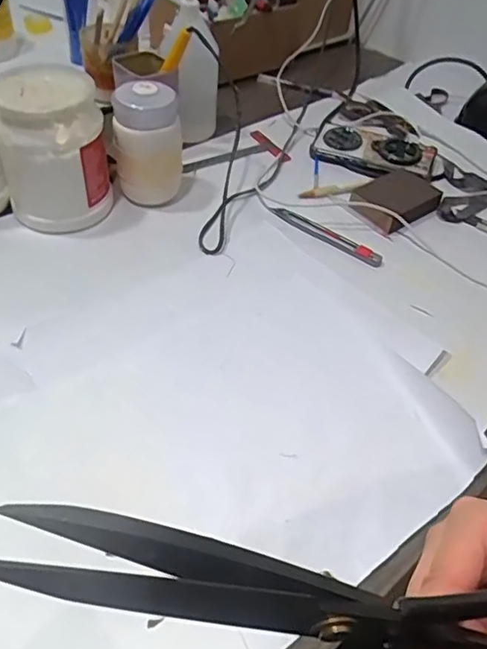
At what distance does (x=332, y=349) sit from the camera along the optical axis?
1.707 ft

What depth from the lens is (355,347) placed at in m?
0.518

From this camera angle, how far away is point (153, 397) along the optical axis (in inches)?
18.76

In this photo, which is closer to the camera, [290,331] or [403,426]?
[403,426]

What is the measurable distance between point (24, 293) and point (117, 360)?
0.412ft

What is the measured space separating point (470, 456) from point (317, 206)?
370mm

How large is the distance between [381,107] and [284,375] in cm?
63.4

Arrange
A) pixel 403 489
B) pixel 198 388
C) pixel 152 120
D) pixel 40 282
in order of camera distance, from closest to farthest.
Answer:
pixel 403 489 < pixel 198 388 < pixel 40 282 < pixel 152 120

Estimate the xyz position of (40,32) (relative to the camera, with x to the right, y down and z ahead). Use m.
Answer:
(-0.391, -0.564, 1.040)

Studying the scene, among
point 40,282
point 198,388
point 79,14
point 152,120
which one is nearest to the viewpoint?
point 198,388

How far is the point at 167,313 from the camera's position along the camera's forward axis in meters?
0.551

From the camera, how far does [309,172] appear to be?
0.776 m

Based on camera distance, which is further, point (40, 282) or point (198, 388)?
point (40, 282)

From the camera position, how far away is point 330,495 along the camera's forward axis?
0.425 m

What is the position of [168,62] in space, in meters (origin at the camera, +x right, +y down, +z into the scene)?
(-0.096, -0.336, 0.691)

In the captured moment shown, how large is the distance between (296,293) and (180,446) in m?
0.212

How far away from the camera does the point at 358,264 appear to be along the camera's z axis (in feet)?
2.055

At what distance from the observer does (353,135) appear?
804mm

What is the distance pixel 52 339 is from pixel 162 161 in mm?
261

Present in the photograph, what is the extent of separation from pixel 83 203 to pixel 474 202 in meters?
0.514

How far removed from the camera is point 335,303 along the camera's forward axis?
574 mm

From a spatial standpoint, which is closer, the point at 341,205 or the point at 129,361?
the point at 129,361

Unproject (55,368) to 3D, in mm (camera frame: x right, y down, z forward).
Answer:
(-165, 39, 484)
